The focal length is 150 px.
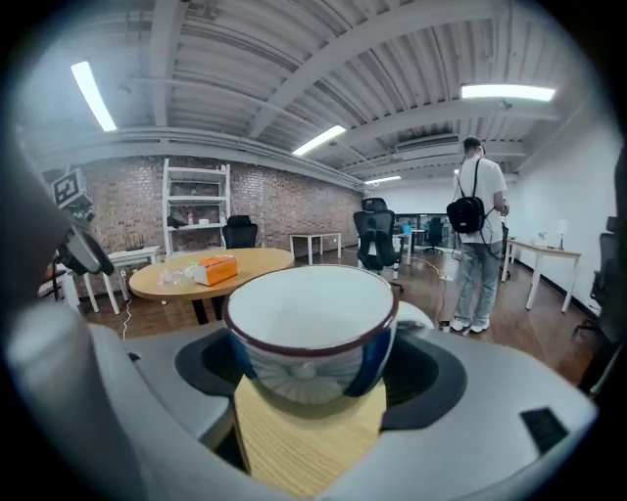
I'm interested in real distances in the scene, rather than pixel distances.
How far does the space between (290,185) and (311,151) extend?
1014 millimetres

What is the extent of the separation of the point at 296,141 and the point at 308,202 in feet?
5.413

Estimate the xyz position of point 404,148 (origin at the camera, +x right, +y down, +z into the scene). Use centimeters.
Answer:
(199.8, -219.6, 264.1)

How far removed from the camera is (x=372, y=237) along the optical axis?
1.686 metres

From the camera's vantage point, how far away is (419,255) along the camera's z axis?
376.0 centimetres

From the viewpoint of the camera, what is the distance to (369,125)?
89.74 inches

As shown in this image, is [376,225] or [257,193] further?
[257,193]

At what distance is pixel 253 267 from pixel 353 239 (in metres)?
5.547

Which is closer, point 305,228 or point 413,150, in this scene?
point 413,150

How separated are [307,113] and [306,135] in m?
0.720

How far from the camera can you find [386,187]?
5.069m

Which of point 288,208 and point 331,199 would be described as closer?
point 288,208

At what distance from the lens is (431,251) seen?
4186 millimetres

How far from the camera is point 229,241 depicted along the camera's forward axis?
6.439ft

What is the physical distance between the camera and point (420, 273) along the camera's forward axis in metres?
2.437

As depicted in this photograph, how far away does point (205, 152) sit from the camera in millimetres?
2185

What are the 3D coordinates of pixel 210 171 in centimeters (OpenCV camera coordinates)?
(-160.4, -115.1, 185.2)
